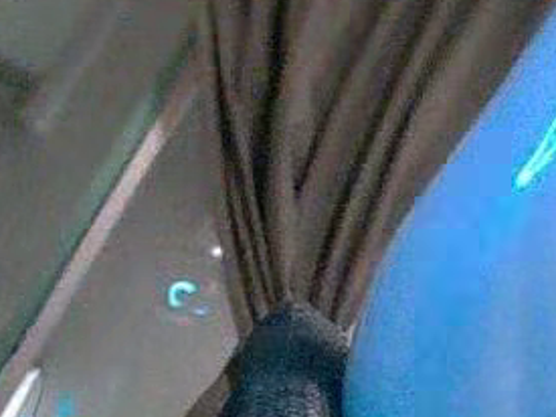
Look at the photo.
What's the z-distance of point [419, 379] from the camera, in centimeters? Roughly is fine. 7 cm
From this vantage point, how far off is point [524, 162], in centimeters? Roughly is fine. 7 cm
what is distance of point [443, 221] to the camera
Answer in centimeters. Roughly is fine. 7 cm
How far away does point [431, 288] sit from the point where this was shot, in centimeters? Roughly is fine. 7 cm
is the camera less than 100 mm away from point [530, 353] yes
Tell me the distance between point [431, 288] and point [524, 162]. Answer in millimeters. 13 mm
